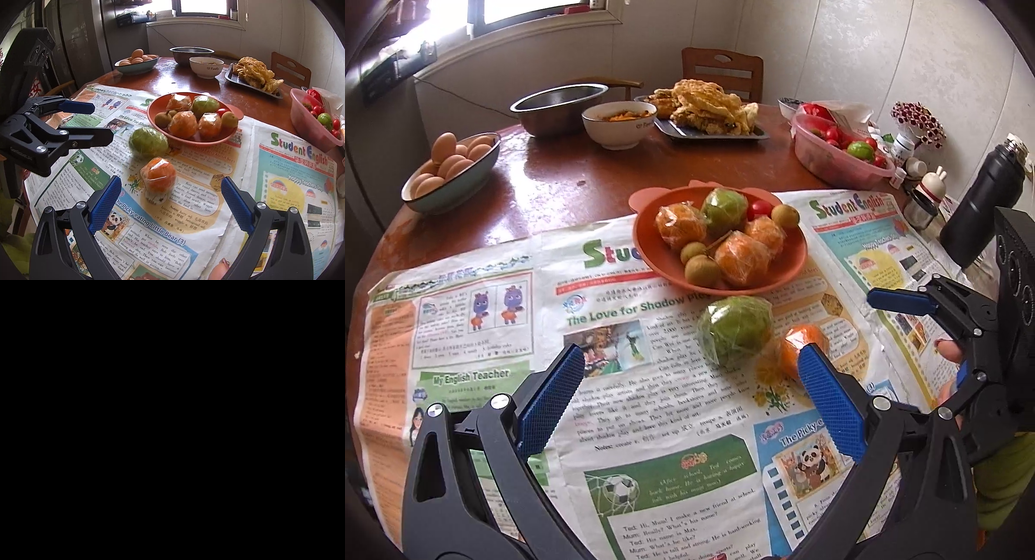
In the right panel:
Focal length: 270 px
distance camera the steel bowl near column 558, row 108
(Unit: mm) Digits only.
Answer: 318
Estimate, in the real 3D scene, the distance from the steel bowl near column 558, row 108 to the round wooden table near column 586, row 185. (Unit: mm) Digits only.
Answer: 172
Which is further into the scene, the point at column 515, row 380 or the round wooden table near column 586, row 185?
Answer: round wooden table near column 586, row 185
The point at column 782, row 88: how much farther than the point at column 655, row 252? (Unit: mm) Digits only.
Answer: 711
